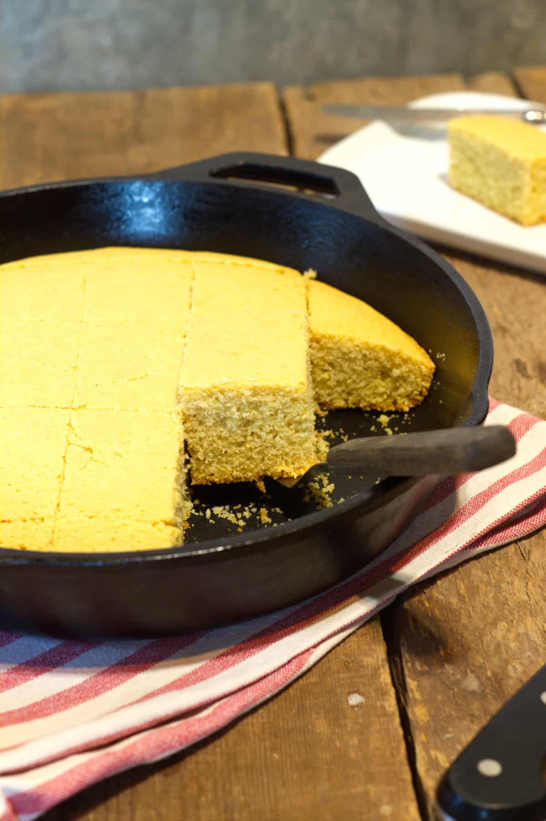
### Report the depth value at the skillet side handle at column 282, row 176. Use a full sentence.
Measured from the camera, the skillet side handle at column 282, row 176 is 0.665 m away.

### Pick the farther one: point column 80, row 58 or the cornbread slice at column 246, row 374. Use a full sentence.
Out of point column 80, row 58 and the cornbread slice at column 246, row 374, the one further from the camera is point column 80, row 58.

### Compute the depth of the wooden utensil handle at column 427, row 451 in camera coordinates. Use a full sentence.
The distance from the camera to the wooden utensil handle at column 427, row 451 is 0.456 m.

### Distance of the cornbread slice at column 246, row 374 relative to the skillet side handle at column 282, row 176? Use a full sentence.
Measured point to point, the skillet side handle at column 282, row 176 and the cornbread slice at column 246, row 374 are 0.138 m apart.

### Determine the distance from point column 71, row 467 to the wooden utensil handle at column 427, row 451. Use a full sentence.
Between point column 71, row 467 and the wooden utensil handle at column 427, row 451, the distance is 0.166 m.

